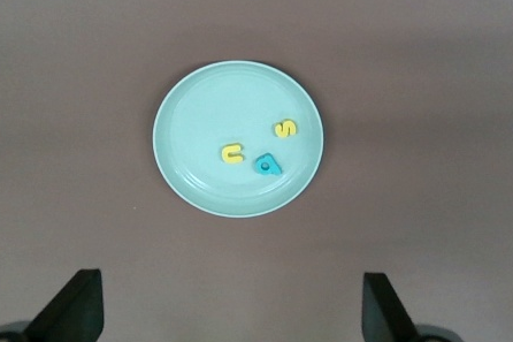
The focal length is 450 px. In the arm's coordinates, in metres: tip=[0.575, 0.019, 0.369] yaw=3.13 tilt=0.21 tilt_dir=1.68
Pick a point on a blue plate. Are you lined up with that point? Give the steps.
Blue plate: pixel (238, 136)
Spot straight below the gripper: (245, 71)
Gap right in the image ~ -0.009 m
Gap up in the image ~ -0.081 m
Image right, in the arm's axes = (cos(yaw), sin(yaw)) = (cos(3.13), sin(3.13)) = (-1.000, 0.012)
Image up, in the arm's axes = (-sin(yaw), cos(yaw)) = (-0.012, -1.000)
Move = gap right * image right + gap up * image up = -0.009 * (-1.000, 0.012) + (-0.081) * (-0.012, -1.000) = (0.010, 0.081) m
Goal = tip + move = (0.575, 0.019) + (0.010, 0.081) = (0.585, 0.100) m
Length of the move = sqrt(0.010**2 + 0.081**2) = 0.082 m
Lined up (within 0.02 m)? 0.082 >= 0.02, so no
